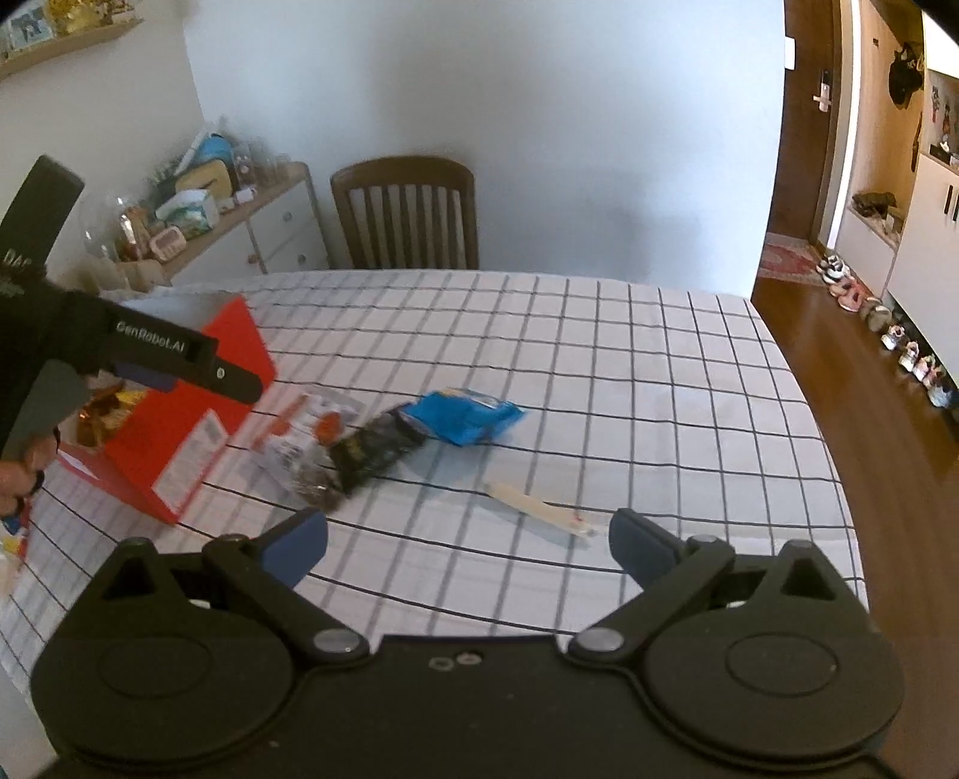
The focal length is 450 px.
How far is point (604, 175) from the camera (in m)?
0.963
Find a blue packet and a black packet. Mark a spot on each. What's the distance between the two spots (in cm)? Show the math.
Blue packet: at (468, 417), depth ≈ 32.2 cm
Black packet: at (375, 453), depth ≈ 32.9 cm
Gap across the image ≈ 7.5 cm
Depth gap = 32.9 - 32.2 = 0.7 cm
Total distance = √(gap across the image² + depth gap²) = √(7.5² + 0.7²) = 7.5 cm
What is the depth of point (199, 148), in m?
0.927
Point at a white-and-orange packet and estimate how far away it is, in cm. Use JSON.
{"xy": [306, 432], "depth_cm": 34.9}
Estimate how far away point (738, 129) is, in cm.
76.8
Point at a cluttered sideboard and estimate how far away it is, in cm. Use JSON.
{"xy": [252, 210], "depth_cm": 90.8}
